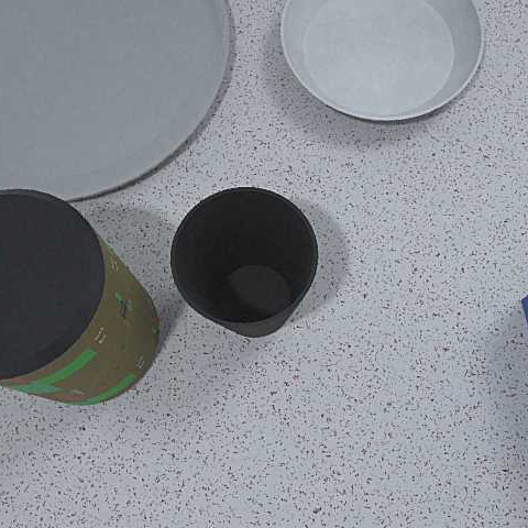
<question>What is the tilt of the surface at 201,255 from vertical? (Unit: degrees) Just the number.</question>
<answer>8</answer>
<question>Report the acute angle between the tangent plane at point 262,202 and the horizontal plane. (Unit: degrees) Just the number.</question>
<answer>82</answer>
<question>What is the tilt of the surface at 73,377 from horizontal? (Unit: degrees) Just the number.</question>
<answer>90</answer>
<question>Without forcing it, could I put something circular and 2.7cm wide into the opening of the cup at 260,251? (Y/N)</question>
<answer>Y</answer>
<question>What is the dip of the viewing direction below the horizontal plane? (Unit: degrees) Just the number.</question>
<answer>72</answer>
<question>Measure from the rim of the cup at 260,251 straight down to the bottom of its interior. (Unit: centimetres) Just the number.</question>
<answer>7.5</answer>
